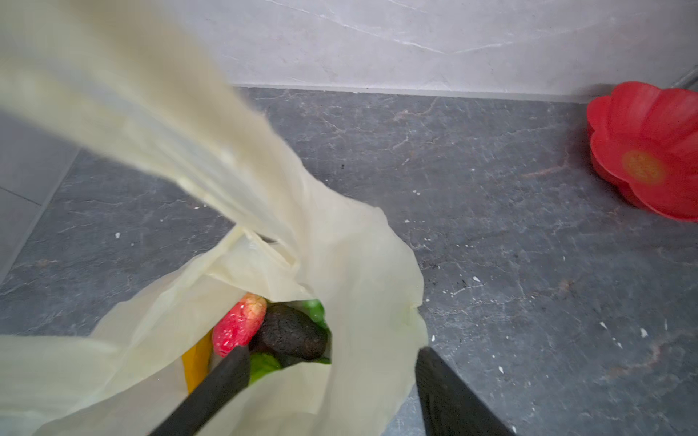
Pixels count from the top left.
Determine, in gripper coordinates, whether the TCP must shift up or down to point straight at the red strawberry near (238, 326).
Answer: down
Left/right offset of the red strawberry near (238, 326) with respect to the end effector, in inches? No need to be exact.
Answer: left: 4
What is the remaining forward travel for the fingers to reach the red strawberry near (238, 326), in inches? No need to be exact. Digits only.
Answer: 5
